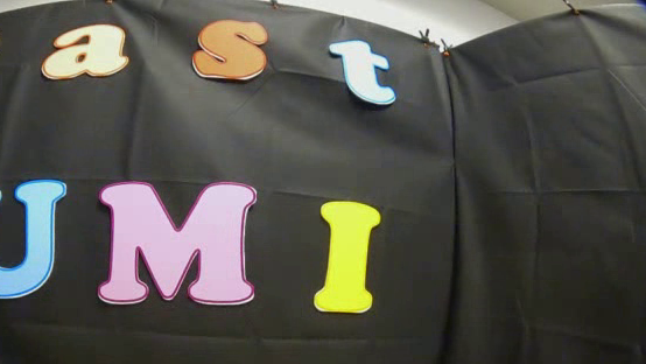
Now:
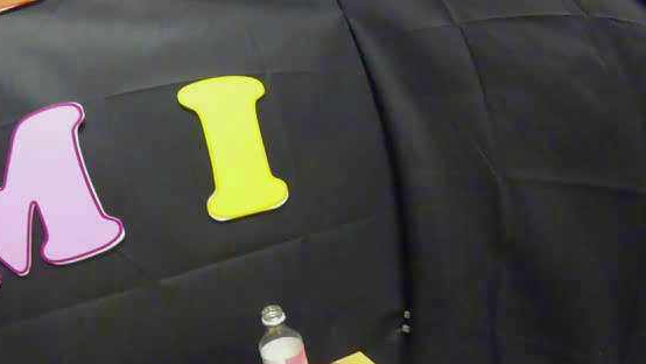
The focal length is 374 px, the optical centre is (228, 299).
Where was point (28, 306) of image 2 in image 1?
[155, 323]
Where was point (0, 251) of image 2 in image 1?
[157, 275]
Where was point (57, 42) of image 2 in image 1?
[252, 133]
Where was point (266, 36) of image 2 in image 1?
[393, 175]
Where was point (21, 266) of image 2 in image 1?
[168, 293]
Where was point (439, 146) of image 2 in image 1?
[490, 292]
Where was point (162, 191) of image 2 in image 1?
[288, 275]
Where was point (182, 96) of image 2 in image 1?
[324, 209]
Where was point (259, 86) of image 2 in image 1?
[377, 217]
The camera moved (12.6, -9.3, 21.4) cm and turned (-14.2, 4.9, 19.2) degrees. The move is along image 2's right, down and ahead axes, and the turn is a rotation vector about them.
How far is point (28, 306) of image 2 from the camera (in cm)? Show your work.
Same point in image 1: (155, 323)
Lens distortion: too large to triangulate
Estimated depth ≈ 61.2 cm
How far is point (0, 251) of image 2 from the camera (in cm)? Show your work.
Same point in image 1: (157, 275)
Lens distortion: too large to triangulate
Estimated depth ≈ 57.1 cm
